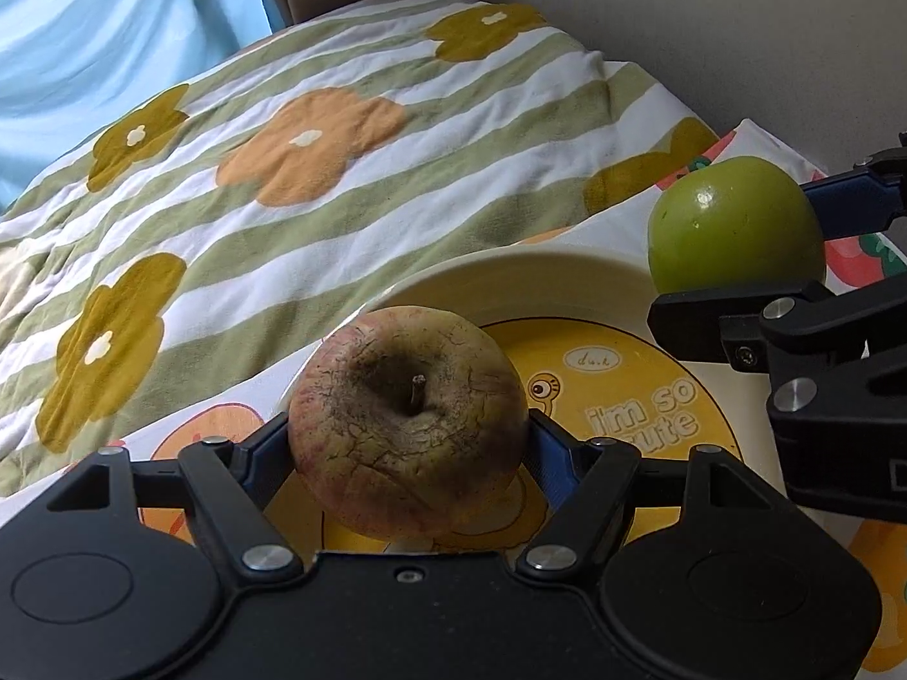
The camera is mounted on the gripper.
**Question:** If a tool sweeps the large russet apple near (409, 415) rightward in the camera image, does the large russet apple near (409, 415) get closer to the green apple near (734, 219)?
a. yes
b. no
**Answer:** a.

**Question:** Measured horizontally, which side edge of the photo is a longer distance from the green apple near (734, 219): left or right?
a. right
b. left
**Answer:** b.

